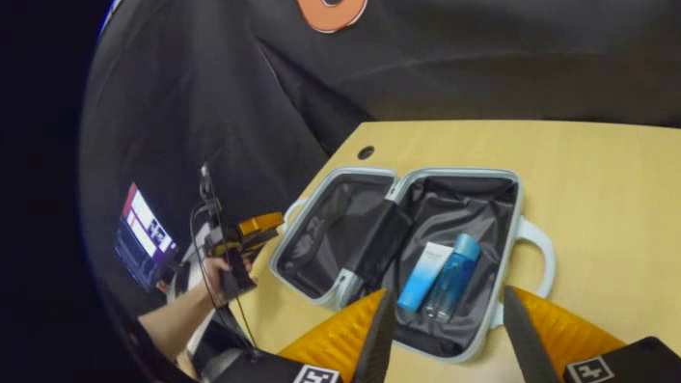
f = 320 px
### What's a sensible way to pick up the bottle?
Grip it gently around its sides.

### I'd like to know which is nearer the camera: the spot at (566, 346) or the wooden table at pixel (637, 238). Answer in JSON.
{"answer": "spot at (566, 346)"}

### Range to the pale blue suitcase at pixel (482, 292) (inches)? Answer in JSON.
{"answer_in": 16.0}

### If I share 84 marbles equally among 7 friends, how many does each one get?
Each friend gets 12 marbles.

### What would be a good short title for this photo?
Packing Toiletries in a Small Case

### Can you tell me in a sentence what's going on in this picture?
An open case with a dark lining sits on a light wood-look table with a blue bottle and a blue-and-white tube inside, while a person's hand holds a device with orange parts at the left.

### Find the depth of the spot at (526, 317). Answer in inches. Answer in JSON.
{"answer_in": 4.0}

